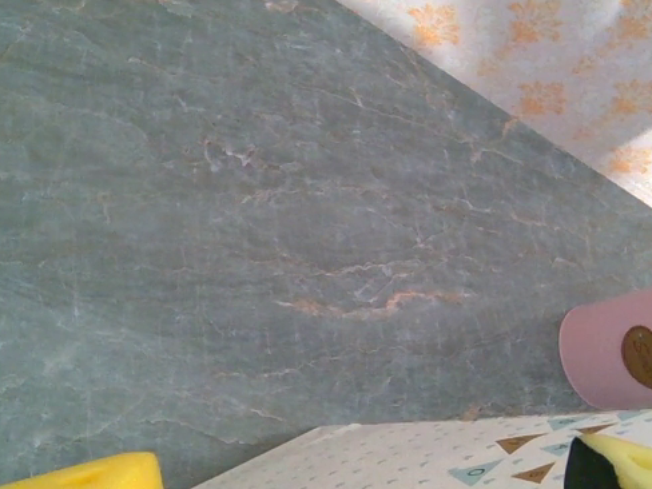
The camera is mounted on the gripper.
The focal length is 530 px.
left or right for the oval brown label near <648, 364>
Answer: I'm going with right.
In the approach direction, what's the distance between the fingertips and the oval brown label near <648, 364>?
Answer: Close to 28.9 centimetres.
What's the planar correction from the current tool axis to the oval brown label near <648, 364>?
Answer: Shift 23.7 centimetres to the right and 18.7 centimetres down.
